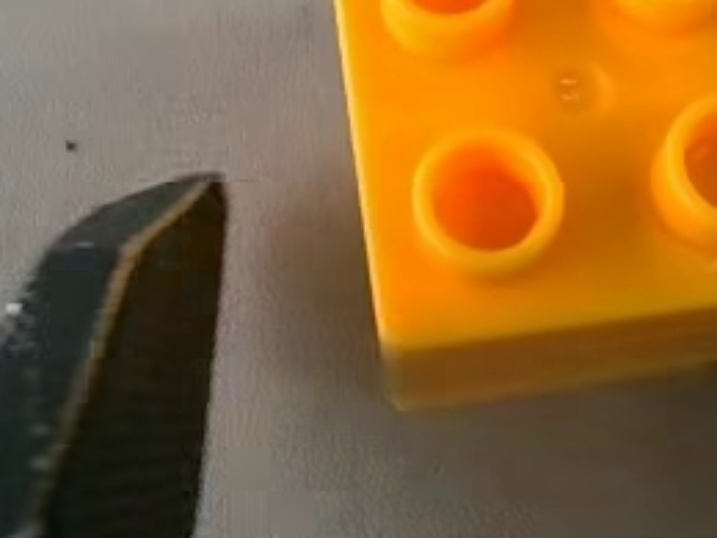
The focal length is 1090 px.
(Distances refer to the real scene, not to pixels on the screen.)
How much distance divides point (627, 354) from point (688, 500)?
19 millimetres

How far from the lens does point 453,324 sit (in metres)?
0.076

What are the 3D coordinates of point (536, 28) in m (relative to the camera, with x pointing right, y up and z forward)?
(0.014, 0.019, 0.083)

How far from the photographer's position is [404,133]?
81mm

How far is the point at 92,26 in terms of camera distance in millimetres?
117

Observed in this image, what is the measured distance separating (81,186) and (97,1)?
2.1cm

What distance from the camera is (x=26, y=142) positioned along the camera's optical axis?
11.5 cm

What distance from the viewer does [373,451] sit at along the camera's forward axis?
0.341 ft

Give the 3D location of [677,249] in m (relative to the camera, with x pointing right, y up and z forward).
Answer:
(0.022, 0.001, 0.076)

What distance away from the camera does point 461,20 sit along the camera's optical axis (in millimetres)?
79

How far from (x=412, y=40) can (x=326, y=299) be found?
3.4cm

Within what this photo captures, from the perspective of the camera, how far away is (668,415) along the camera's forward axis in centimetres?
10.1

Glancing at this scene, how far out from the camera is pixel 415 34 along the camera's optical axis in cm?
8.0

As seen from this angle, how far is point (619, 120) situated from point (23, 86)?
0.067 metres

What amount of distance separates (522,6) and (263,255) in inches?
1.54

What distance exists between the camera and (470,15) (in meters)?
0.079

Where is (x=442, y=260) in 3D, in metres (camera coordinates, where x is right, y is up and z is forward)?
(0.006, 0.001, 0.076)
